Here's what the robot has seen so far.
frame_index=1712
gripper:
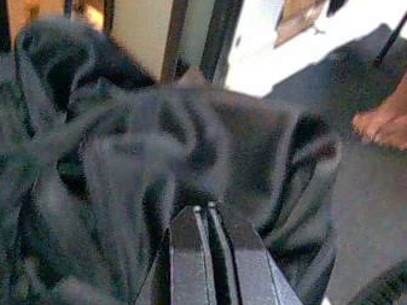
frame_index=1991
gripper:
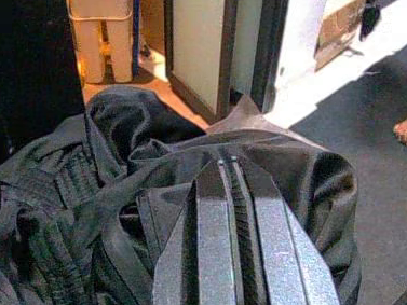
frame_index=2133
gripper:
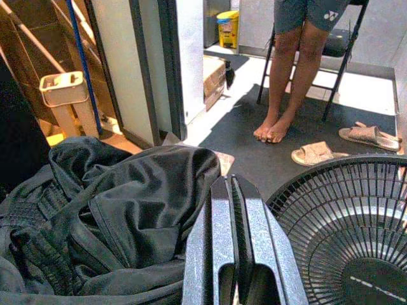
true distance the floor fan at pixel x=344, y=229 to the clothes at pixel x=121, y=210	0.294 m
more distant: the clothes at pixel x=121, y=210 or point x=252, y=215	the clothes at pixel x=121, y=210
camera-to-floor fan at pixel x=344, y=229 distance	0.347 m
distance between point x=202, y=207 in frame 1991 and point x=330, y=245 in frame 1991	0.240 m
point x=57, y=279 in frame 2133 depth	0.294 m
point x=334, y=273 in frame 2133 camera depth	0.356 m
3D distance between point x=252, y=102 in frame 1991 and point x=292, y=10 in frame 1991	0.287 m
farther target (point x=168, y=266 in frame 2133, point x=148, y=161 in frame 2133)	point x=148, y=161 in frame 2133
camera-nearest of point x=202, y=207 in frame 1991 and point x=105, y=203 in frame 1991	point x=202, y=207 in frame 1991
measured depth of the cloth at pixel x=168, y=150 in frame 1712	0.298 m
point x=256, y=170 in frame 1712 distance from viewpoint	0.300 m
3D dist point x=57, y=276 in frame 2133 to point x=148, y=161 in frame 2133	0.170 m
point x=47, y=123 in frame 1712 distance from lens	0.324 m
